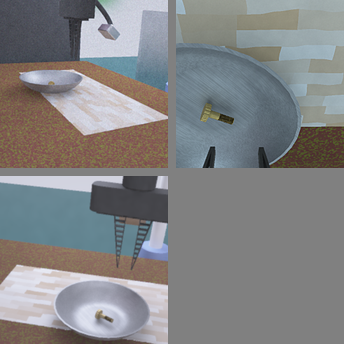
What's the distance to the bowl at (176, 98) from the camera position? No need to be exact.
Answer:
19 cm
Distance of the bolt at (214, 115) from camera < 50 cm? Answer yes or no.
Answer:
yes
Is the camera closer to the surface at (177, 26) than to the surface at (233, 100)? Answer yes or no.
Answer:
yes
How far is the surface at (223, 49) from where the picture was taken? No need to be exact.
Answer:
13 cm
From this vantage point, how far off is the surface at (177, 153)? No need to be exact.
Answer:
22 cm
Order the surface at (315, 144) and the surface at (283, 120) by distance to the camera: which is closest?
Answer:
the surface at (283, 120)
